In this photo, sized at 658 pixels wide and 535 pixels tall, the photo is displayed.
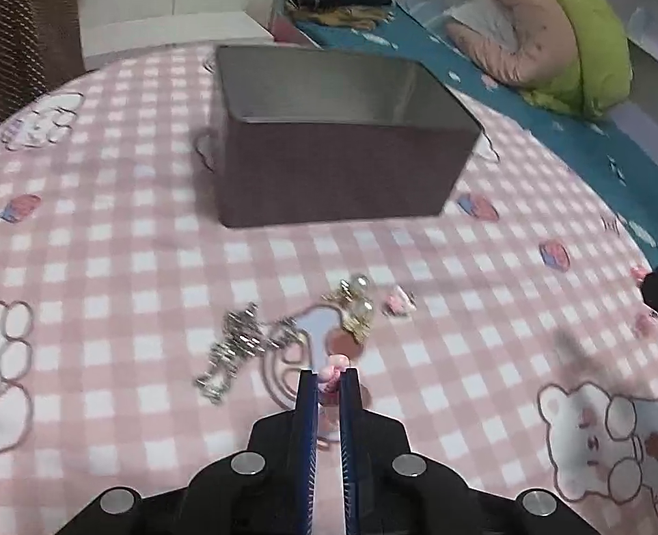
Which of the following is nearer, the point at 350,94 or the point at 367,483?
the point at 367,483

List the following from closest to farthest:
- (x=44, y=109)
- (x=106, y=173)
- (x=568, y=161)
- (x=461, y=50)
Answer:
(x=106, y=173), (x=44, y=109), (x=568, y=161), (x=461, y=50)

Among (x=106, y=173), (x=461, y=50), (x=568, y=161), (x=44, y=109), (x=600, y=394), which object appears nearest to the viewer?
(x=600, y=394)

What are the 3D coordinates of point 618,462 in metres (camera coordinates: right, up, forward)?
(0.162, -0.108, 0.177)

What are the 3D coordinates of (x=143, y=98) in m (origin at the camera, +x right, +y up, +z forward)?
(-0.147, 0.133, 0.292)

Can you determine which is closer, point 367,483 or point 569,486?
point 367,483

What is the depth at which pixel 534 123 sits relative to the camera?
1155 mm

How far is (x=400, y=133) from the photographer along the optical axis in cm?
20.5

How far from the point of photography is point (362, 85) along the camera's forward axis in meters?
0.279

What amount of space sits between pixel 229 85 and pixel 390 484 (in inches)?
9.79

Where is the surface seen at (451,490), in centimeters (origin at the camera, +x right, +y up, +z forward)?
(2.3, -4.2, 6.9)

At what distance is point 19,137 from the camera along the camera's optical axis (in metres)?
0.240

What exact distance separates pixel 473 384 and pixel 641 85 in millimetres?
1813

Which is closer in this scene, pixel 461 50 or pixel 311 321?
pixel 311 321

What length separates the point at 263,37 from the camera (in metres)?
1.198

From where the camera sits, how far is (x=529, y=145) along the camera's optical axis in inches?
15.03

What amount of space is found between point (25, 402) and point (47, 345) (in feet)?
0.095

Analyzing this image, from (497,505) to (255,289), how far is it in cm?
15.6

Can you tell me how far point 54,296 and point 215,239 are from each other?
9.1 cm

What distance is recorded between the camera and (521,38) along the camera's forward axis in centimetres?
120.7

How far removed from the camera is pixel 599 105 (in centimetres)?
122.2

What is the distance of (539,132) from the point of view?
1118mm

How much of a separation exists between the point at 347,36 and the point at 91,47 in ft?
2.671
